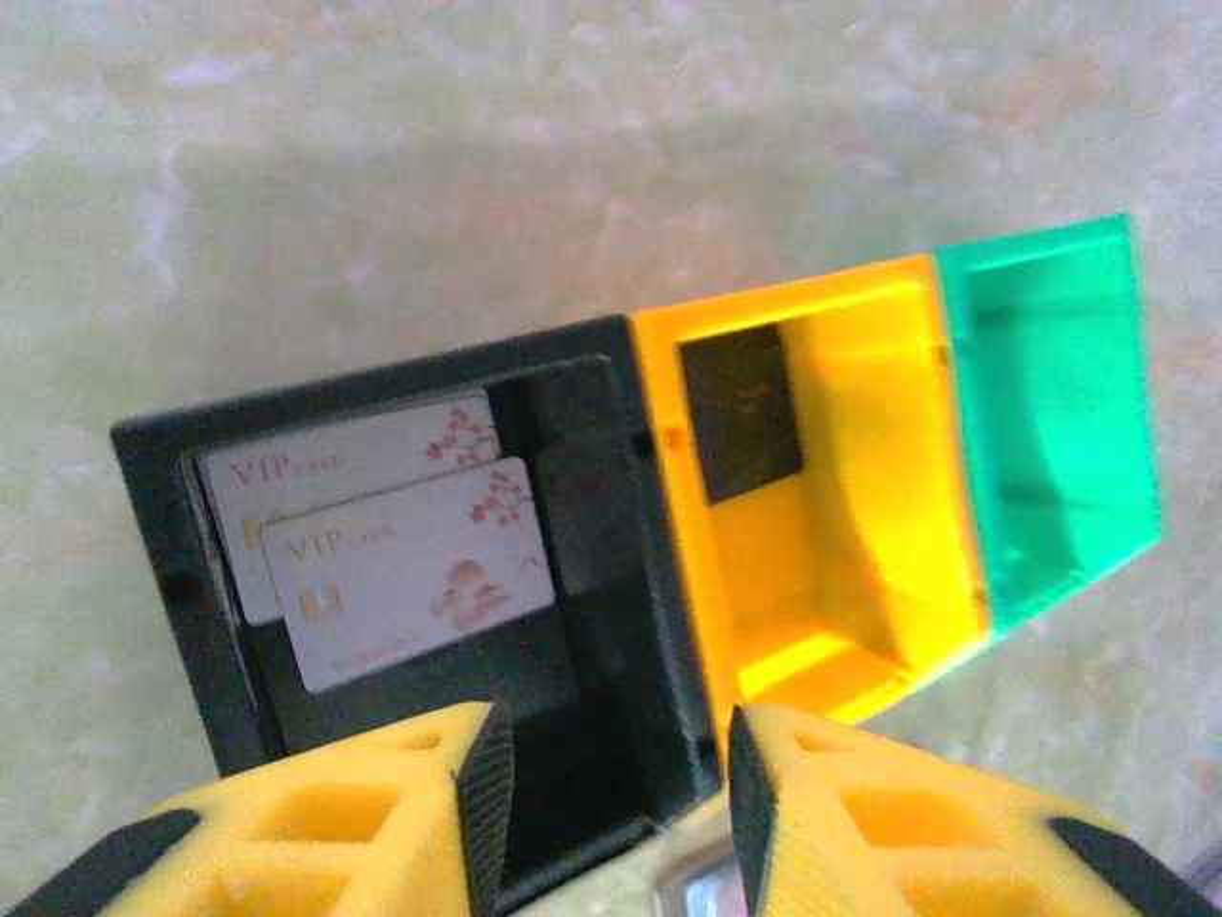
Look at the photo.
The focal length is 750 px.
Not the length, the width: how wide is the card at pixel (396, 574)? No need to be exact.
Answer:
0.05 metres.
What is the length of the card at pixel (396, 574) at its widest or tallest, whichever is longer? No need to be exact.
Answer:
0.09 metres.
